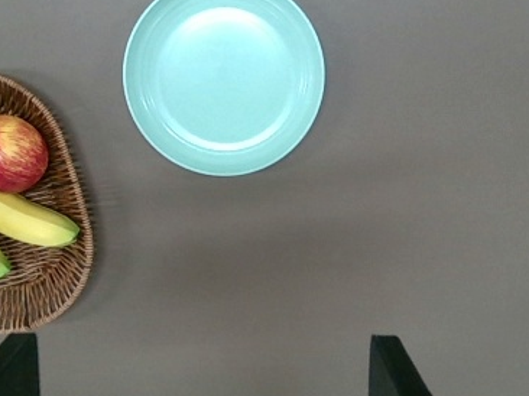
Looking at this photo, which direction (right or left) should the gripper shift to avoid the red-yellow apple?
right
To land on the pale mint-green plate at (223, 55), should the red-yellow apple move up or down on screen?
up
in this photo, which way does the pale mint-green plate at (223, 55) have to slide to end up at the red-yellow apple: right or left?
left
